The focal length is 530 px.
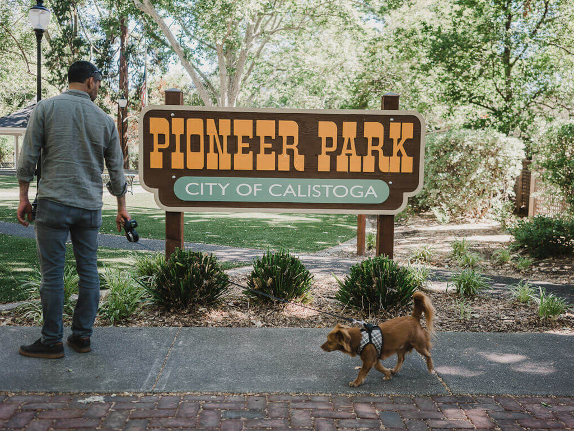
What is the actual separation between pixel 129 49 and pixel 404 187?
2676 cm

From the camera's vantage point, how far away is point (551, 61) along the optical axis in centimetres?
1512

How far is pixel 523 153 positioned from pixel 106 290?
10.7 metres

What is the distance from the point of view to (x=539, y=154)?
9093 mm

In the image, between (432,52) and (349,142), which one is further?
(432,52)

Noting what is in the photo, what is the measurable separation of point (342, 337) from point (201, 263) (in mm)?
2167

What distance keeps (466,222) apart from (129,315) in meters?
10.1

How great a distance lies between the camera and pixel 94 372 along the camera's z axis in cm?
358

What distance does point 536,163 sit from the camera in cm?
906

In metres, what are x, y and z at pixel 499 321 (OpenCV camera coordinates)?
(2.04, 1.02, 5.03)

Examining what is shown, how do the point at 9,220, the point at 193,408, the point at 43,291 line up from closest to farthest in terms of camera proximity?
the point at 193,408
the point at 43,291
the point at 9,220

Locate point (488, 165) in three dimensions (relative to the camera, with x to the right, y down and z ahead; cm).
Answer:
(490, -123, 1275)

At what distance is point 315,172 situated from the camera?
552 centimetres

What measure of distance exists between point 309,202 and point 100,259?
385cm

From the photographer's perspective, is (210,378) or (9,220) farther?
(9,220)

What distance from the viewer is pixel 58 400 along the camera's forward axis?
3.18 m

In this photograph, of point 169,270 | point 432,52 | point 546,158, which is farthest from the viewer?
point 432,52

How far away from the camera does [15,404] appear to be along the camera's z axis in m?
3.12

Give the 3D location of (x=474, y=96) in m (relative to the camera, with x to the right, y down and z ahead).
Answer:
(5.42, -3.44, 15.16)

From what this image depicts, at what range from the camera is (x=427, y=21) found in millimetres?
20630

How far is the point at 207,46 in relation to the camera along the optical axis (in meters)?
21.6

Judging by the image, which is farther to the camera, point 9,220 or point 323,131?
point 9,220

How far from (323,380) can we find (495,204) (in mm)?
10747
